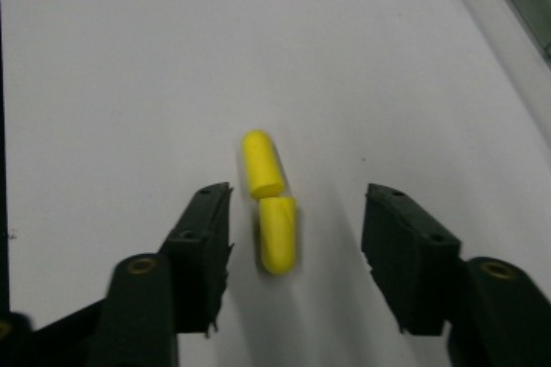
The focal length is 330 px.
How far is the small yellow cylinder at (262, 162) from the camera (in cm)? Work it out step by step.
Real size ≈ 1.1 cm
Opposite edges: (244, 167), (276, 160)
Apparent size = √((276 - 244)² + (167 - 160)²) = 33 px
Depth = focal length × real size / apparent size = 330 × 1.1 / 33 = 11.0 cm
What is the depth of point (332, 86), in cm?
13.5
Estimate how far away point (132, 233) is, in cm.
11.7
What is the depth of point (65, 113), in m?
0.132
